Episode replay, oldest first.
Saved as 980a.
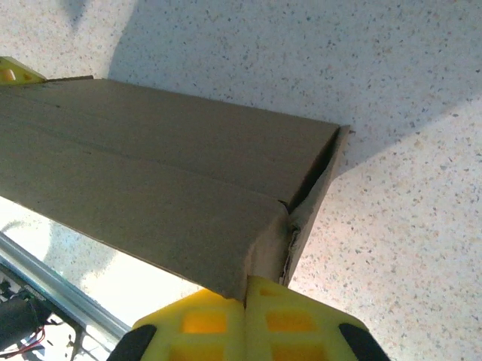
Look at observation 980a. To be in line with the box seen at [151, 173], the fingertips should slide 4 centimeters to the left.
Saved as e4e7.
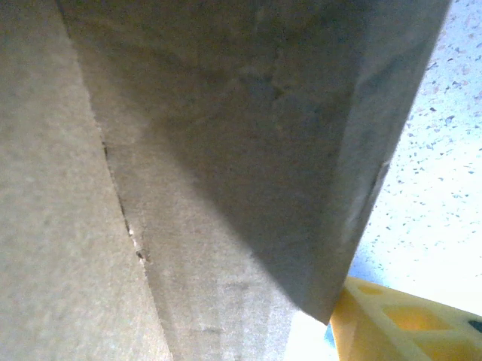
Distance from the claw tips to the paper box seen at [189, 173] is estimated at 5 centimeters.
